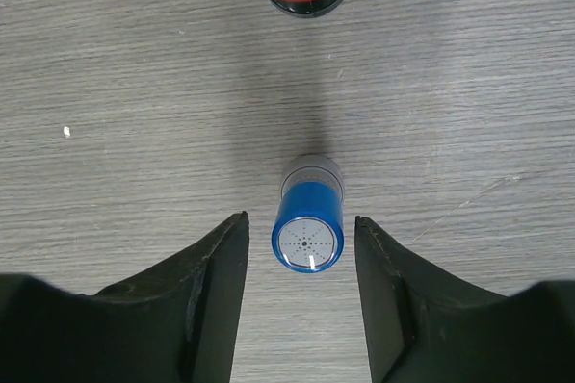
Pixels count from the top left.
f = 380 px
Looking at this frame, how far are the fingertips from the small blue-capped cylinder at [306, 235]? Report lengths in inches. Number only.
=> 0.4
